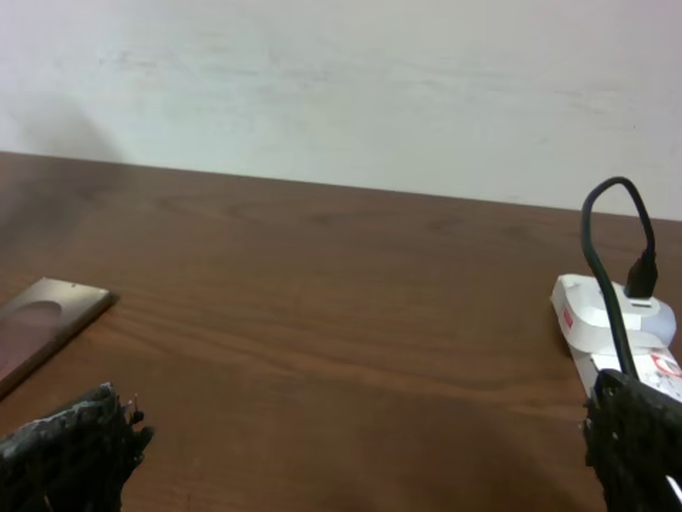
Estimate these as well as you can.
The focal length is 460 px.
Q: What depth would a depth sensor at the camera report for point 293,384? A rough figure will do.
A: 32 cm
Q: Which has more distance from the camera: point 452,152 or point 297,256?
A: point 452,152
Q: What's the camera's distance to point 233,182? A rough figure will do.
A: 61 cm
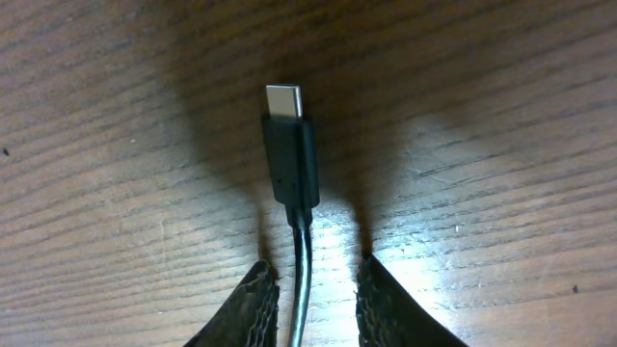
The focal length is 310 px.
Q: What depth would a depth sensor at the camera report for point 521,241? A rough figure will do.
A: 9 cm
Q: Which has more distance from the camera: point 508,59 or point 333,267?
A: point 333,267
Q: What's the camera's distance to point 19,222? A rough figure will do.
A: 9 cm
